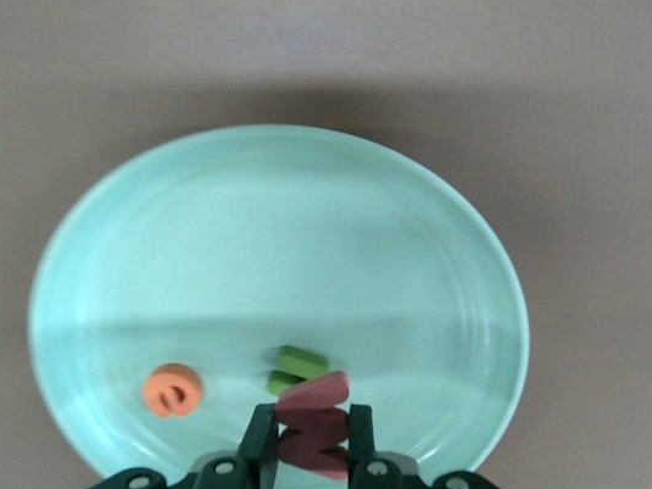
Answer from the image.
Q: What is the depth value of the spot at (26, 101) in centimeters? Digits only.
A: 18.1
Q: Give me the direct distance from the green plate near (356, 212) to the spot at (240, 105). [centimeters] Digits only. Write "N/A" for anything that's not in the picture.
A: 6.0
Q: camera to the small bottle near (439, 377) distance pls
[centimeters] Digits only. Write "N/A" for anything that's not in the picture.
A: N/A
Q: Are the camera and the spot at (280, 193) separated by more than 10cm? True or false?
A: true
